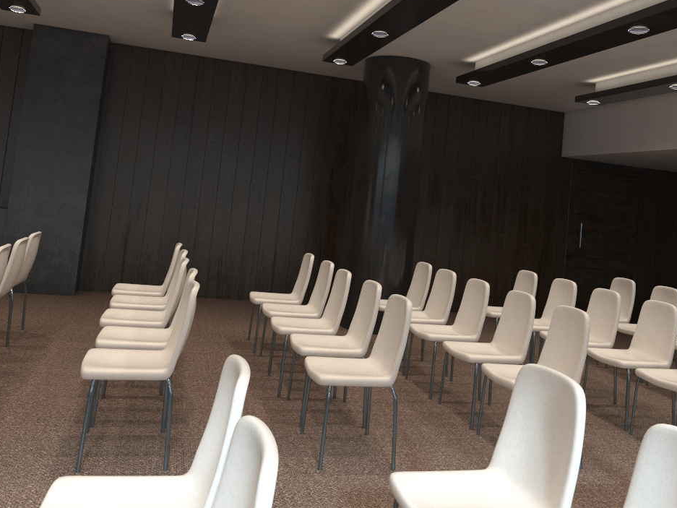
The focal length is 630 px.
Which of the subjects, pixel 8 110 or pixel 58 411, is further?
pixel 8 110

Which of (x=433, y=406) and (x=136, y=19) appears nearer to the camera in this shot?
(x=433, y=406)

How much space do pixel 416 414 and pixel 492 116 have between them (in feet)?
19.3

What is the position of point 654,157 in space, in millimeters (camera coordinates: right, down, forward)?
(4352, -1312, 8616)

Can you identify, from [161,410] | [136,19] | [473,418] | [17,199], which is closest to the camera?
[161,410]

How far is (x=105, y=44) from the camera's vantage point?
291 inches

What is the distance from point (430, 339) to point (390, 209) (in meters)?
2.40

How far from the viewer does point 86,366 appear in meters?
3.31

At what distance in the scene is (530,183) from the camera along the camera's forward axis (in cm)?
959

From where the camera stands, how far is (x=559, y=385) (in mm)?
2326

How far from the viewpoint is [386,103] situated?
278 inches

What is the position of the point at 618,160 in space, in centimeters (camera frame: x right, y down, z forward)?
(418, -139, 933)

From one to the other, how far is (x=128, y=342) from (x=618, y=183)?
8583 millimetres

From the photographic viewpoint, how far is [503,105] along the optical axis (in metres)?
9.34

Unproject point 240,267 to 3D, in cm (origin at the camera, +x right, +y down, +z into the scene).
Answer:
(-129, 16, 854)

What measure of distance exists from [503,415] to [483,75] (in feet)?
11.6

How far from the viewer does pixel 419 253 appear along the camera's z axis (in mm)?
9208

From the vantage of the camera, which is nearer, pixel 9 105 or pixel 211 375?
pixel 211 375

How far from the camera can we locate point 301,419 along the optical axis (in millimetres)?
4177

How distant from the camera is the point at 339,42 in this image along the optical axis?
6019mm

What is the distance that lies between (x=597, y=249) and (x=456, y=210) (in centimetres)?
250

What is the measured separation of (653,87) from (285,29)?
3859 millimetres

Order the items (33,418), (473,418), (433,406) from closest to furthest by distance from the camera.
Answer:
(33,418) < (473,418) < (433,406)
